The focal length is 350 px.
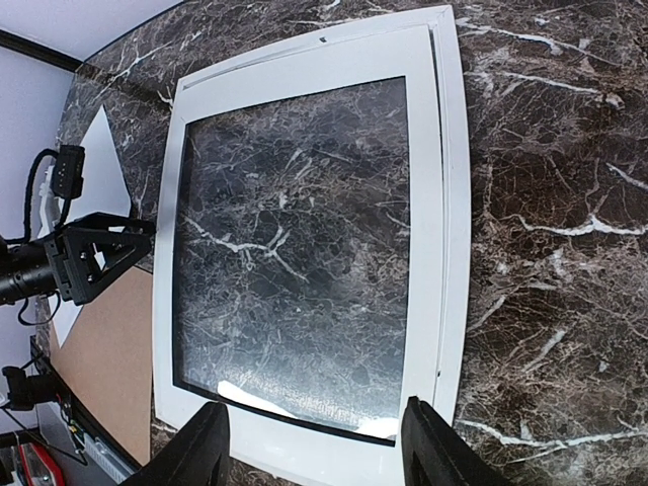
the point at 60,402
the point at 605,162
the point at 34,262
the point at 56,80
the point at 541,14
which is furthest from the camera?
the point at 56,80

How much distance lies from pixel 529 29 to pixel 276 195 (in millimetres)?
277

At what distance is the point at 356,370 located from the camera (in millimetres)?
271

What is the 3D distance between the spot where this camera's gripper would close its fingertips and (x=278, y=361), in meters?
0.223

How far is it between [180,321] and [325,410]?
19.7cm

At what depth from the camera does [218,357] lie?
0.342m

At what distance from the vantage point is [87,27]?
1.756 feet

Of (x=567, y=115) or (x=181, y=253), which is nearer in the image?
(x=567, y=115)

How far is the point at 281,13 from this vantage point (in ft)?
1.120

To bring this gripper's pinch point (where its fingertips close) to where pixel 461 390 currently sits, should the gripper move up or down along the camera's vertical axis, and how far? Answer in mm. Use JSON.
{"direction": "down", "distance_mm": 59}

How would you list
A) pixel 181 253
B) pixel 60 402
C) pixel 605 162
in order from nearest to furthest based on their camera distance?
pixel 605 162 < pixel 181 253 < pixel 60 402

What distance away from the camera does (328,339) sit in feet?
0.936

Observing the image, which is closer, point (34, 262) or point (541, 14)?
point (541, 14)

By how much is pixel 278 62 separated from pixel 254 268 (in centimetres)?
21.5

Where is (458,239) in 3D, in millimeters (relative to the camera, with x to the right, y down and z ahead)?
(101, -3, 231)

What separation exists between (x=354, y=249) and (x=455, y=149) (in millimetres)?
112

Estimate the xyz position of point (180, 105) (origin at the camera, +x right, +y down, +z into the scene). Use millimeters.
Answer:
(-166, -171, 387)

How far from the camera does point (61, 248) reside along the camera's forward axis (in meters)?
0.254

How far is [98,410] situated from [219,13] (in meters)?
0.653

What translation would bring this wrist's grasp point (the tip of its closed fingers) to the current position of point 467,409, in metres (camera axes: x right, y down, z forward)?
(0.115, 0.074, 0.132)

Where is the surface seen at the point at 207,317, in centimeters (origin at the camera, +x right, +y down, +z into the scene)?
(-11.5, 7.9, 35.3)

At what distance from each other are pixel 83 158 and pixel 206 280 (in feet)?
0.605

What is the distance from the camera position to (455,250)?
23.2 centimetres

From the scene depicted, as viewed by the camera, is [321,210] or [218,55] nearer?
[321,210]

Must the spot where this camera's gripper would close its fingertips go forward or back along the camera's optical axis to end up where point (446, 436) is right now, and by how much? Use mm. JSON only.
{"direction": "back", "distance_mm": 24}

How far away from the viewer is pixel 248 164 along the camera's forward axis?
34.1 cm

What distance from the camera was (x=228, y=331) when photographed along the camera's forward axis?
0.338 m
